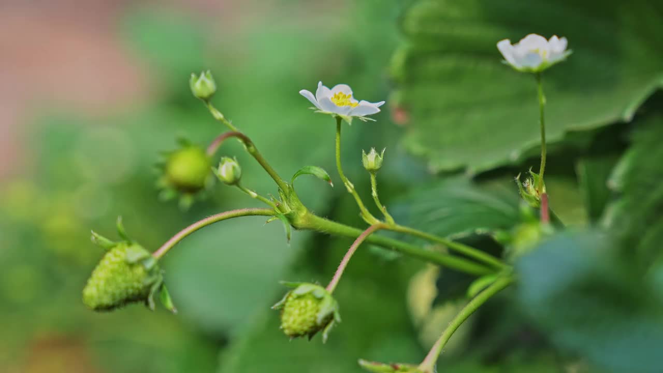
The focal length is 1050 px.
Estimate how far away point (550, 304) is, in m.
0.214
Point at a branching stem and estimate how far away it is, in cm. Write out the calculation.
Pixel: (459, 321)
Edges: (419, 369), (508, 276)
Size in pixels = √((508 − 419)² + (369 − 276)²) = 129 px
True size ≈ 3.2 cm
Distance = focal length × true size ÷ size in pixels = 1050 × 3.2 ÷ 129 = 26.0 cm
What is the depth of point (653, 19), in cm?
35.6
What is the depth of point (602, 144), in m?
0.348
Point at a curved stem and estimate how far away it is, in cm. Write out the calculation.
Pixel: (393, 245)
Edges: (298, 221), (492, 271)
Size in pixels = √((492 − 298)² + (271 − 221)²) = 200 px
True size ≈ 5.4 cm
Distance = focal length × true size ÷ size in pixels = 1050 × 5.4 ÷ 200 = 28.4 cm
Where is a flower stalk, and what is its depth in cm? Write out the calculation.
Pixel: (207, 223)
Edges: (152, 254), (270, 208)
Size in pixels = √((270 − 152)² + (254 − 208)²) = 127 px
True size ≈ 3.1 cm
Distance = focal length × true size ÷ size in pixels = 1050 × 3.1 ÷ 127 = 25.6 cm
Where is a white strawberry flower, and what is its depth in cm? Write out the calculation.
Pixel: (341, 103)
Edges: (299, 92), (379, 111)
Size in pixels = √((379 − 299)² + (111 − 92)²) = 82 px
True size ≈ 2.1 cm
Distance = focal length × true size ÷ size in pixels = 1050 × 2.1 ÷ 82 = 26.9 cm
